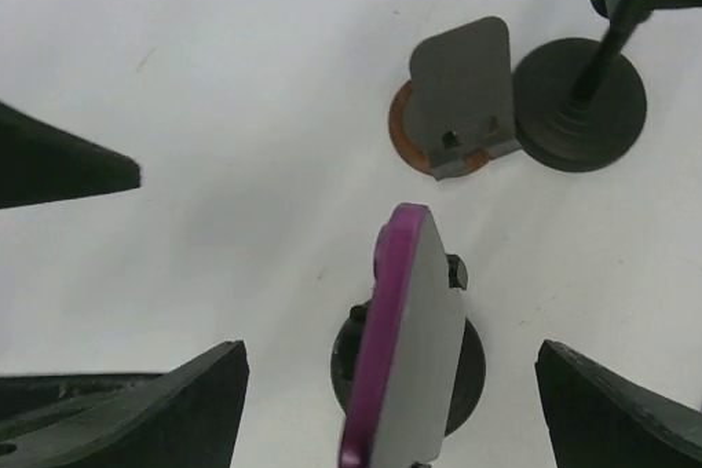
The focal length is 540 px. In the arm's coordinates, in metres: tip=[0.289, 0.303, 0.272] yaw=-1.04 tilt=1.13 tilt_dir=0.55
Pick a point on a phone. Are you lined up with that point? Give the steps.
Phone: at (410, 350)
Going straight down, the gripper lands at: (391, 352)
Offset right in the picture: about 0.005 m
Offset up in the picture: about -0.001 m
Picture right, in the arm's axes = (cos(yaw), sin(yaw)) = (cos(-1.04), sin(-1.04)) = (0.506, -0.862)
Picture up, in the arm's axes = (-sin(yaw), cos(yaw)) = (0.862, 0.506)
Move = offset right * picture right + offset up * picture up = 0.005 * (0.506, -0.862) + (-0.001) * (0.862, 0.506) = (0.002, -0.005) m
Target = tip + move = (0.289, 0.303) + (0.002, -0.005) = (0.291, 0.298) m
Distance to move = sqrt(0.002^2 + (-0.005)^2) = 0.005 m
Lined up (within 0.02 m)? 0.005 < 0.02, so yes
